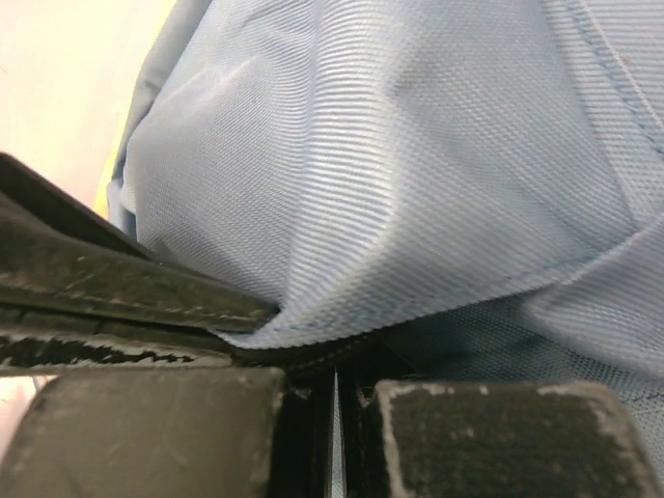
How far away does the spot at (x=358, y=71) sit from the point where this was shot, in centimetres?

Maybe 7.0 cm.

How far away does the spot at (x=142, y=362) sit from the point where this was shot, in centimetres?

6.5 cm.

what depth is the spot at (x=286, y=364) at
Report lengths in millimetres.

Maybe 83 mm.

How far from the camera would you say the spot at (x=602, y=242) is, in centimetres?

Close to 7.6 cm.

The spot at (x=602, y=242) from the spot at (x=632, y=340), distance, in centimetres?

Looks like 2.2 cm.

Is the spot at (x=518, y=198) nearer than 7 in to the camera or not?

yes

